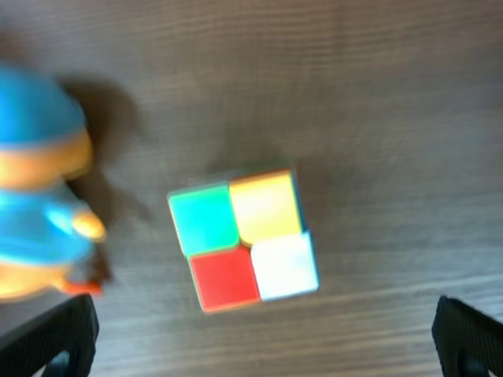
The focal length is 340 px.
Query: Width of the cube at (282, 254) greater than 0.4 in?
(A) No
(B) Yes
Result: B
Query: Please tell me the depth of the cube at (282, 254) as seen from the camera.
(A) 5.3 in
(B) 3.7 in
(C) 7.5 in
Result: A
